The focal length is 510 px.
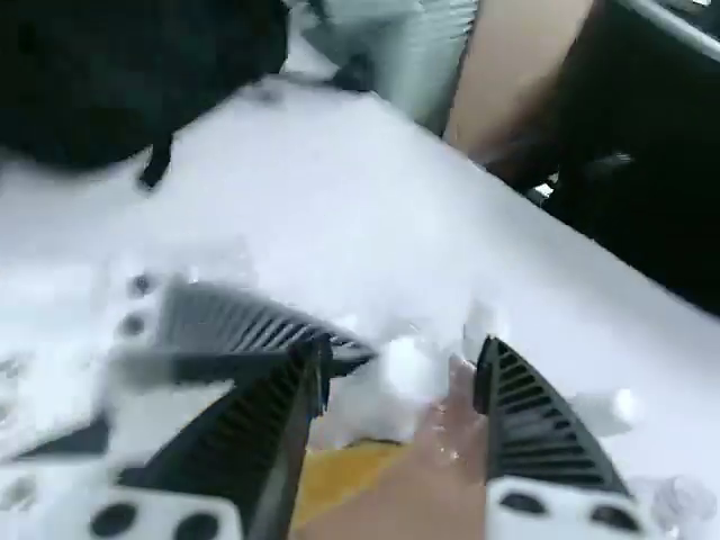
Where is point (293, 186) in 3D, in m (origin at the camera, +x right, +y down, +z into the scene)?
(-0.062, -0.079, 0.519)

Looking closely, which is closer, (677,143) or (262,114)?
(677,143)

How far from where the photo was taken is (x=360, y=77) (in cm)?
70.7

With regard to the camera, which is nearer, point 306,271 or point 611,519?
point 611,519

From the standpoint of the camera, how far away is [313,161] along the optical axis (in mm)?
555

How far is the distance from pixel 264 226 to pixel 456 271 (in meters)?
0.179

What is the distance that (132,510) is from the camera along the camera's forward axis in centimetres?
7.1

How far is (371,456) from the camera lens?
15.8 cm

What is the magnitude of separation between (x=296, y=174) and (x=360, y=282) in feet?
0.528

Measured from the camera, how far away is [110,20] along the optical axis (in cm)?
45.2

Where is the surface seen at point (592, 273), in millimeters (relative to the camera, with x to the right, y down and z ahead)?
(223, 10, 479)

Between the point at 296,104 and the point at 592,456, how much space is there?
600 millimetres

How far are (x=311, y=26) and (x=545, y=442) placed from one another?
2.577 feet

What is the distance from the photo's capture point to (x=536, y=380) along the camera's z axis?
12.3 cm

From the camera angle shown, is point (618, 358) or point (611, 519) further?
point (618, 358)

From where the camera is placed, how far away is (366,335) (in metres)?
0.397

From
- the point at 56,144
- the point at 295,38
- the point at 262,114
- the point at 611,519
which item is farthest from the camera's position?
the point at 295,38

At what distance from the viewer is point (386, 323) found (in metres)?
0.409

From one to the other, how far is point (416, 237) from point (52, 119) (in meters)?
0.347

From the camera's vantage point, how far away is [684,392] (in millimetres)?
394

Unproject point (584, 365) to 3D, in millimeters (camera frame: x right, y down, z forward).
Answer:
(181, 79, 402)

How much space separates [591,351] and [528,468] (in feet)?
1.166

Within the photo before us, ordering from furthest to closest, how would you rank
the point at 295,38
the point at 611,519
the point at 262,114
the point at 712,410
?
the point at 295,38 > the point at 262,114 > the point at 712,410 > the point at 611,519
